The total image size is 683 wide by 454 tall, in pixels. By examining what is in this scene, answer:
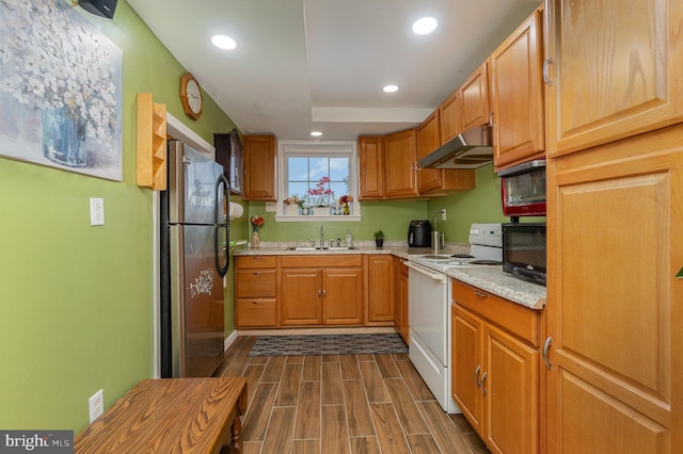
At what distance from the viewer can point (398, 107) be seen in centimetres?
322

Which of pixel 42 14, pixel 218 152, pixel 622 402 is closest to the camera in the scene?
pixel 622 402

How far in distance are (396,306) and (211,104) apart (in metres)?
2.66

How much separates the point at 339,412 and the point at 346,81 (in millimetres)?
2524

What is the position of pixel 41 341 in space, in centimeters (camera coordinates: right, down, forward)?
(-103, 39, 106)

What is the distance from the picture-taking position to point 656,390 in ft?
2.46

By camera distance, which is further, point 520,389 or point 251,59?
point 251,59

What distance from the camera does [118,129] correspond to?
146 cm

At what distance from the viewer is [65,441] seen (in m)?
1.07

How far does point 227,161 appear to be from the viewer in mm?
2820

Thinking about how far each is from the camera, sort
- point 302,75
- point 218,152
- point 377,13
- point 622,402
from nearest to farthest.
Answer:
point 622,402 < point 377,13 < point 302,75 < point 218,152

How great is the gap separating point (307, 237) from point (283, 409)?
89.5 inches

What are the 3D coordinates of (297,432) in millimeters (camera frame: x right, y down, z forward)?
(-256, 1190, 1776)

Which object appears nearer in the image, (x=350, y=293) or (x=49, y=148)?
(x=49, y=148)

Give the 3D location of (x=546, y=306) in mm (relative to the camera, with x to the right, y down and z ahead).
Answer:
(743, 288, 1109)

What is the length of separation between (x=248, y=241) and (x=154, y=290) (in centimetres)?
214

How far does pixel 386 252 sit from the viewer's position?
342 centimetres

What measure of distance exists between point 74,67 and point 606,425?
2.17 m

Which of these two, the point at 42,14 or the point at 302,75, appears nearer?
the point at 42,14

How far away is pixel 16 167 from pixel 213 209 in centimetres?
132

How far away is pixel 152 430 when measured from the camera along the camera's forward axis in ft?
3.75

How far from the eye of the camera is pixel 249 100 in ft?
8.75

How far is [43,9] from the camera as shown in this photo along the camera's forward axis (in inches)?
41.8
